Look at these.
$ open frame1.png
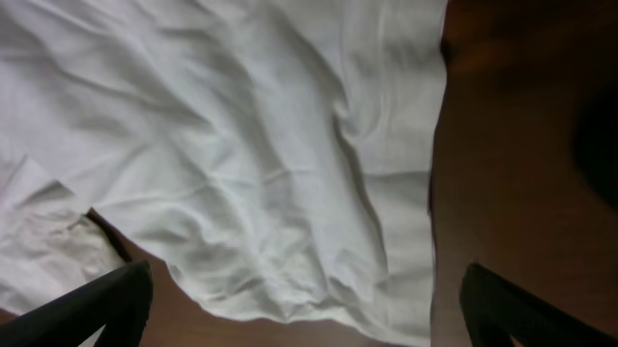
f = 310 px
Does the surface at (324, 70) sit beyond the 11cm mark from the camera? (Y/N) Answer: Y
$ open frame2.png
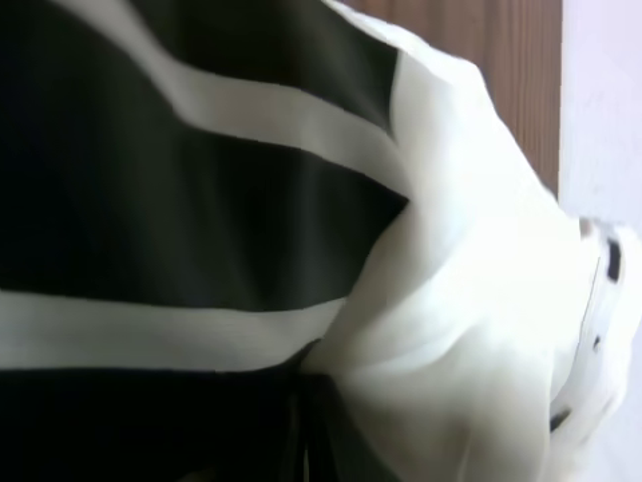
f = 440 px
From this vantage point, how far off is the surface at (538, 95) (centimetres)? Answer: 21
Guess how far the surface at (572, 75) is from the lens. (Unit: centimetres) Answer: 23
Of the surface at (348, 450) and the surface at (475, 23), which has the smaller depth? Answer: surface at (348, 450)
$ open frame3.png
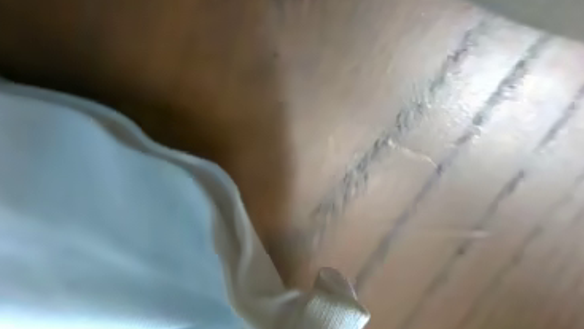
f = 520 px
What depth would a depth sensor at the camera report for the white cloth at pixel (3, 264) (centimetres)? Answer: 11
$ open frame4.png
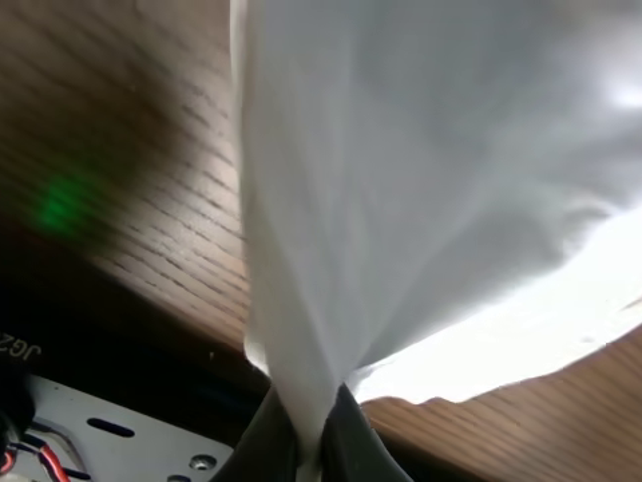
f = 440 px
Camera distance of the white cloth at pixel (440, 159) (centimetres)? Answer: 12
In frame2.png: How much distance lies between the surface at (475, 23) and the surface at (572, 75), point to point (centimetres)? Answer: 10
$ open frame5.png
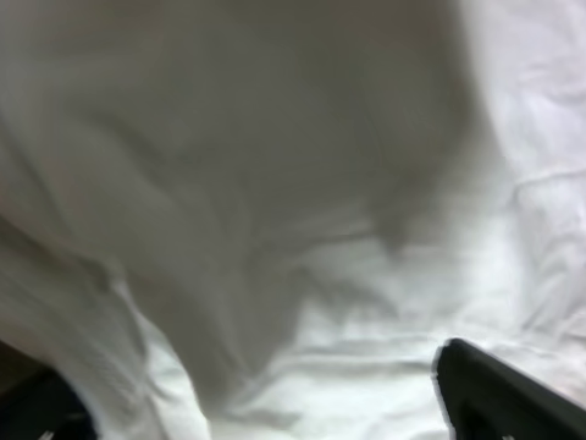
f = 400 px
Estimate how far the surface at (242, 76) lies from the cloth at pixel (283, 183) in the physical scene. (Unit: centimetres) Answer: 3
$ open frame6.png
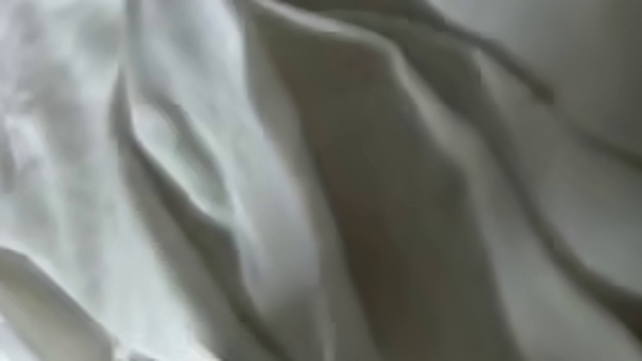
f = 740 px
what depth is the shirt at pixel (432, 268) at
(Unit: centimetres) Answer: 8
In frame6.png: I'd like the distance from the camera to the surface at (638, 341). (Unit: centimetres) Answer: 7
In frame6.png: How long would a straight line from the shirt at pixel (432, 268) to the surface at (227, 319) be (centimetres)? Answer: 4
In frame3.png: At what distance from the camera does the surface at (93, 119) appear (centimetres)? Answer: 10
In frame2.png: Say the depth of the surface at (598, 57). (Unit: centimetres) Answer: 22
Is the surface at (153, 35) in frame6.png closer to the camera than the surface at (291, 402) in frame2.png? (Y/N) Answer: N
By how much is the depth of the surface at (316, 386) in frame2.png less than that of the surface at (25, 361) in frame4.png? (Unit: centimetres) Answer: 4
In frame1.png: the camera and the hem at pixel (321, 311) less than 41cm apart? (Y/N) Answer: Y
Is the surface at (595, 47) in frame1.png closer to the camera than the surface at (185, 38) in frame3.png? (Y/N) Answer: N
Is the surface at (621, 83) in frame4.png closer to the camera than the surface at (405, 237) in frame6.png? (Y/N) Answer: N
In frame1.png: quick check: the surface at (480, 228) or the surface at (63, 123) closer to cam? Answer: surface at (480, 228)
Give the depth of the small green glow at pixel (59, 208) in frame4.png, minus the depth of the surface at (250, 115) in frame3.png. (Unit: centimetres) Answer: 2
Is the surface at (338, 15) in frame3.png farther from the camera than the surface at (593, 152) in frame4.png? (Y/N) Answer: N
